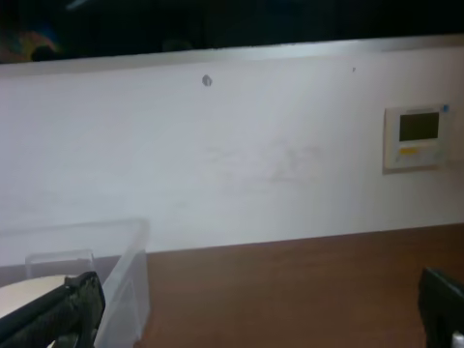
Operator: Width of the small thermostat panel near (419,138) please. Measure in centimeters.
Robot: Maybe 12.4 centimeters.
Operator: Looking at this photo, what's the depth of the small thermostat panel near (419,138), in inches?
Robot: It's 24.2 inches away.
